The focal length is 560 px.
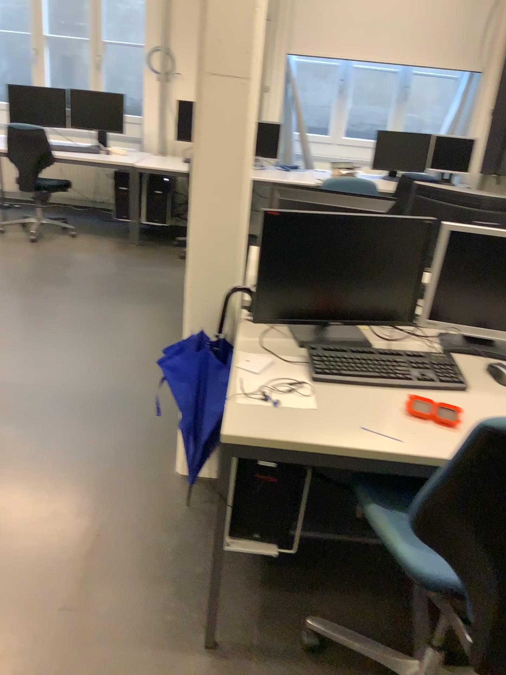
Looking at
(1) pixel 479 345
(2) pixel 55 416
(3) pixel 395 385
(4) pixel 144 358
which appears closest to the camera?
(3) pixel 395 385

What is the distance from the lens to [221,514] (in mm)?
1604

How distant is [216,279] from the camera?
6.35 ft

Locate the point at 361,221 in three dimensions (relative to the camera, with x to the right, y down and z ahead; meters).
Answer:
(0.34, -0.33, 1.73)

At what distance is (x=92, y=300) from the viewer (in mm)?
3881

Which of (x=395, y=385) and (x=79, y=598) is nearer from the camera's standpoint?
(x=395, y=385)

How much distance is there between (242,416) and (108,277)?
3.22 m

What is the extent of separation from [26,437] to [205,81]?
1620 mm

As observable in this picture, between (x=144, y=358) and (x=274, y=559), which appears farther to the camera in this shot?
(x=144, y=358)

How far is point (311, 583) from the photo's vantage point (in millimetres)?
1838

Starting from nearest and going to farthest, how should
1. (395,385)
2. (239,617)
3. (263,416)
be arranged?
(263,416) < (395,385) < (239,617)

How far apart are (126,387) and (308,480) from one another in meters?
1.44

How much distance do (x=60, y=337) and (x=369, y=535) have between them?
215 cm

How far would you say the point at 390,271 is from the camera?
5.94ft

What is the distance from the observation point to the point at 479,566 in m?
1.04

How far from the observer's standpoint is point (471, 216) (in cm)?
211

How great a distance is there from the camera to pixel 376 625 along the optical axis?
1.71 metres

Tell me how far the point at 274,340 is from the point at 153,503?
820mm

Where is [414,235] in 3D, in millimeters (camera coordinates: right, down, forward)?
(517, -305, 1793)

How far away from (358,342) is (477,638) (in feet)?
2.94

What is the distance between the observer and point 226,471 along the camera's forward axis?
4.57 feet

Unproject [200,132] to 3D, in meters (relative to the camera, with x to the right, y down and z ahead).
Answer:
(-0.16, -0.63, 1.77)

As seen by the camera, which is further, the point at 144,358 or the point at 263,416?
the point at 144,358
